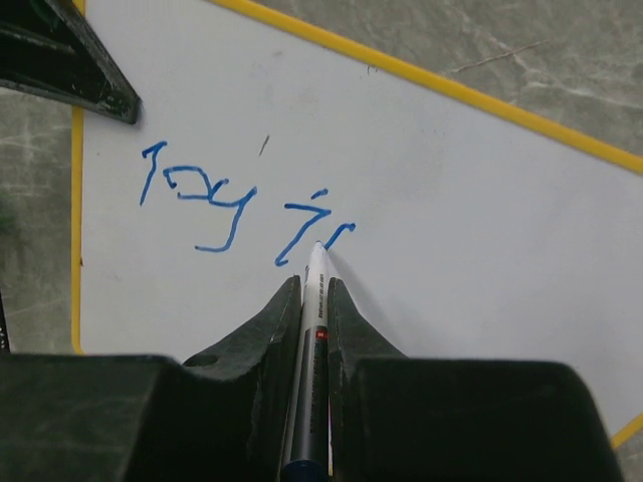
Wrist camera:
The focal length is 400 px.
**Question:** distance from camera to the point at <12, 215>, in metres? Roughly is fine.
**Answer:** 0.38 metres

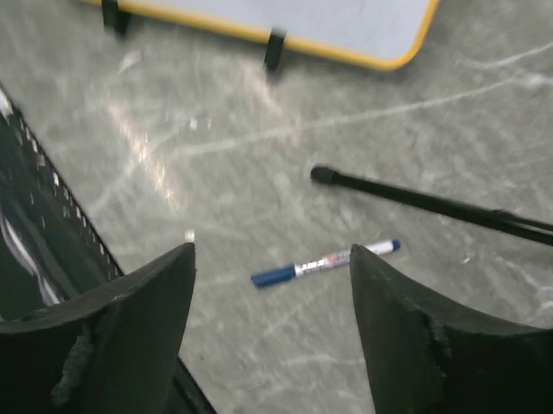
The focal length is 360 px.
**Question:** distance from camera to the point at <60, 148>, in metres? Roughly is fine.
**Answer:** 0.34 metres

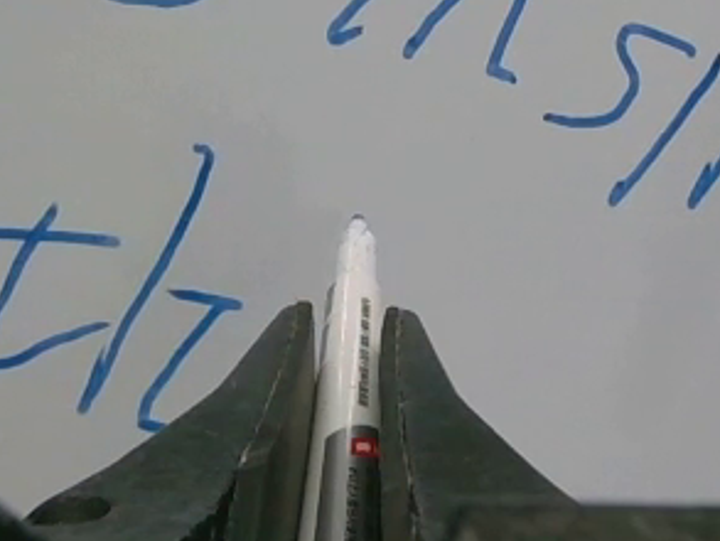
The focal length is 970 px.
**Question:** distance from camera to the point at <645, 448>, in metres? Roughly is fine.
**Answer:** 0.23 metres

